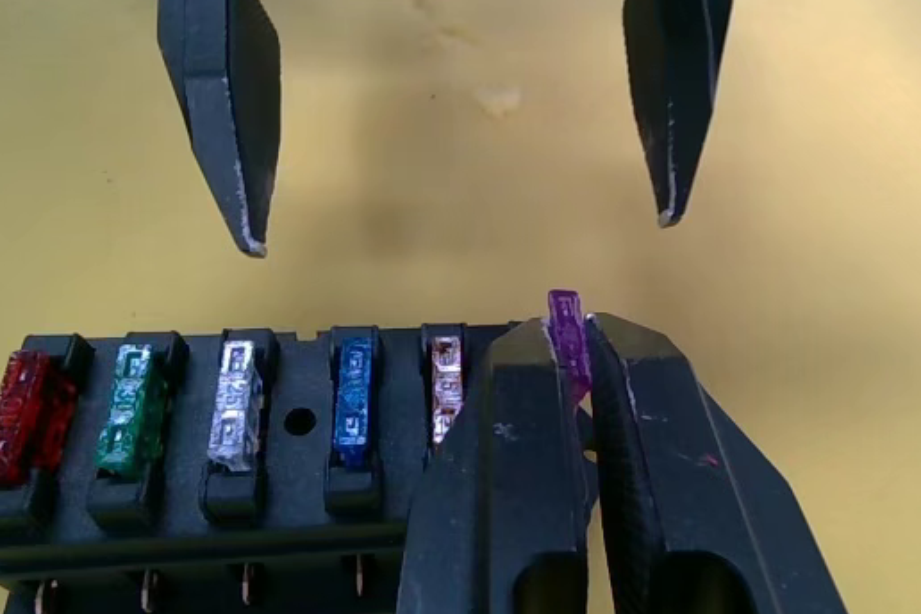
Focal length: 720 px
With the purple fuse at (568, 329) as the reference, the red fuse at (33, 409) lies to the left in the picture.
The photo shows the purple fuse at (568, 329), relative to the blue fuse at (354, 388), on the right.
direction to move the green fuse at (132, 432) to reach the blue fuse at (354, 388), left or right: right
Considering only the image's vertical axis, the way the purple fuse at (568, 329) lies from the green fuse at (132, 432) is up.
